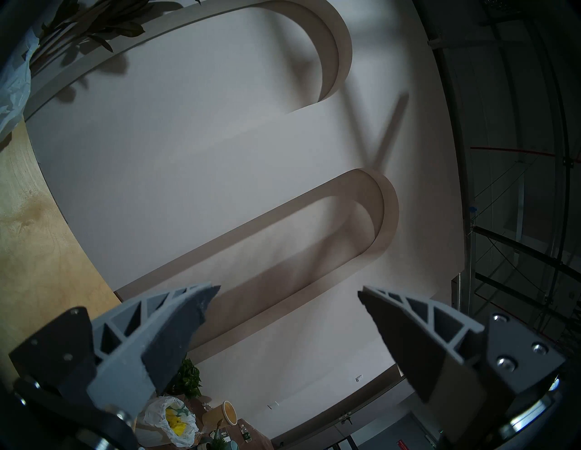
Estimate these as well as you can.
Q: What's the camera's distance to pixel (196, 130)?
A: roughly 1.34 meters
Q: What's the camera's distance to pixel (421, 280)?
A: roughly 2.11 meters
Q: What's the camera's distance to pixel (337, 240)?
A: roughly 1.88 meters
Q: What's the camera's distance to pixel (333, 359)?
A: roughly 2.00 meters
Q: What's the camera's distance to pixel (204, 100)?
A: roughly 1.31 meters
